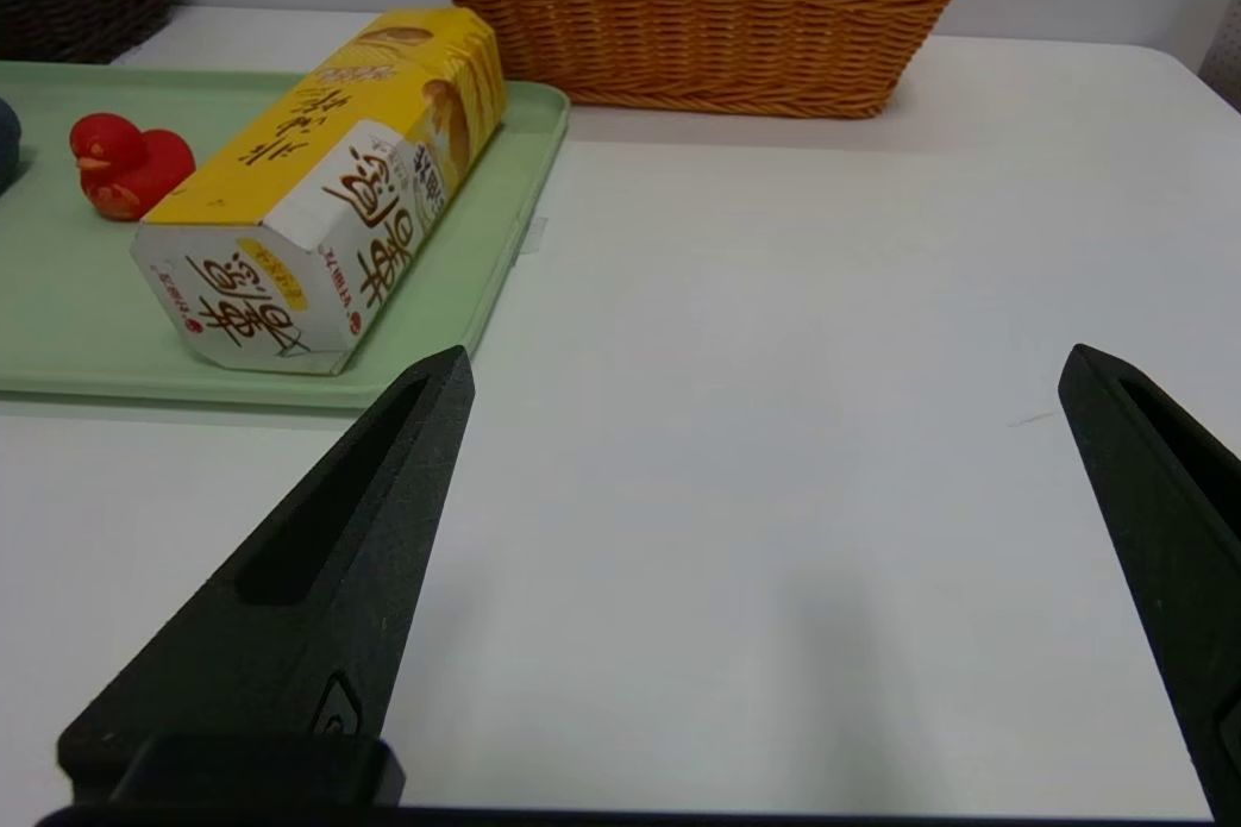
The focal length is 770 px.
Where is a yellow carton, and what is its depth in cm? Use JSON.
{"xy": [281, 239], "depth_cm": 23.1}
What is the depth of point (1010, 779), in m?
0.179
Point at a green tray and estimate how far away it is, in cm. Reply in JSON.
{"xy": [49, 323], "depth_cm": 29.1}
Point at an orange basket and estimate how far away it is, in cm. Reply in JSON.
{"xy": [778, 43], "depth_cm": 40.9}
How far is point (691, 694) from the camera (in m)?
0.193
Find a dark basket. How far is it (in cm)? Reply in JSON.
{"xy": [58, 16], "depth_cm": 45.6}
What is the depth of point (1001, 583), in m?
0.219
